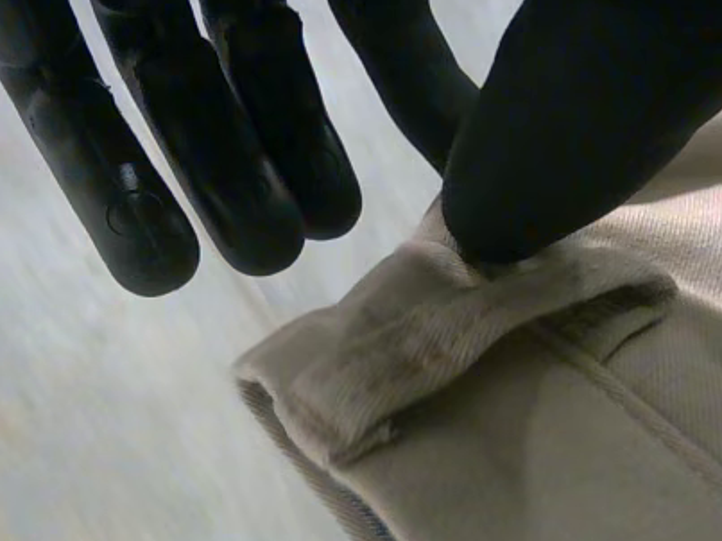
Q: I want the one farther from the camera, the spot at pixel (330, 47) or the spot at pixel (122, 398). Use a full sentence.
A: Looking at the spot at pixel (330, 47) and the spot at pixel (122, 398), the one further back is the spot at pixel (330, 47).
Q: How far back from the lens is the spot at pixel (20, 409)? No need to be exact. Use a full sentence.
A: The distance from the camera to the spot at pixel (20, 409) is 73 centimeters.
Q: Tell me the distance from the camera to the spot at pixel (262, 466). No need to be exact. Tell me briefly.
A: The spot at pixel (262, 466) sits 75 centimeters from the camera.
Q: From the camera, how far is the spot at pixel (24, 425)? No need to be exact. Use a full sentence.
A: The z-distance from the camera to the spot at pixel (24, 425) is 73 centimeters.
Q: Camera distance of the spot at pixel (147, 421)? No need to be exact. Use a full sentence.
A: The estimated depth of the spot at pixel (147, 421) from the camera is 75 centimeters.
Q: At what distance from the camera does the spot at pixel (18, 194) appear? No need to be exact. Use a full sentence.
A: The spot at pixel (18, 194) has a depth from the camera of 82 centimeters.
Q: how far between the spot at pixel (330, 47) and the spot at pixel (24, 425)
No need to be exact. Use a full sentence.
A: The spot at pixel (24, 425) lies at a distance from the spot at pixel (330, 47) of about 63 centimeters.
